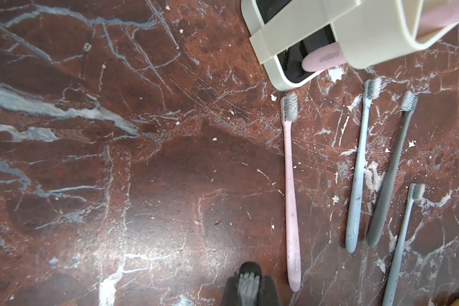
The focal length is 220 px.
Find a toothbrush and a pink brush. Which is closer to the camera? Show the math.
Toothbrush: pixel (408, 104), depth ≈ 27.1 cm
Pink brush: pixel (323, 59), depth ≈ 16.9 cm
Comparison: 16.9 < 27.1
Answer: pink brush
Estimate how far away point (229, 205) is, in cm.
19.2
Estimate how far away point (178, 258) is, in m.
0.178
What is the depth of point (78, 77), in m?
0.138
